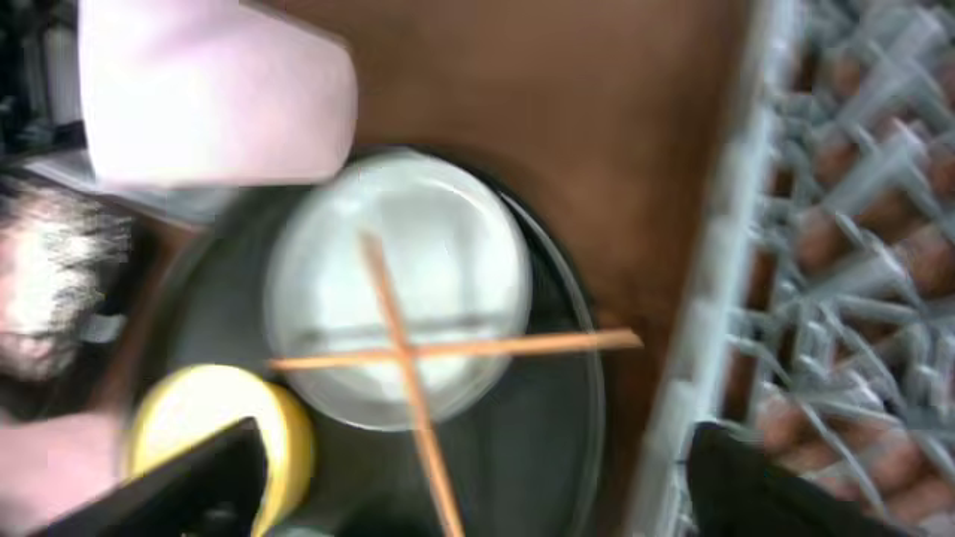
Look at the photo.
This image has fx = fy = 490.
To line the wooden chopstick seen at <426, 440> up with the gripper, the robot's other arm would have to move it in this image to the right.
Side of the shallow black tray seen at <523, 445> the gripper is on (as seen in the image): left
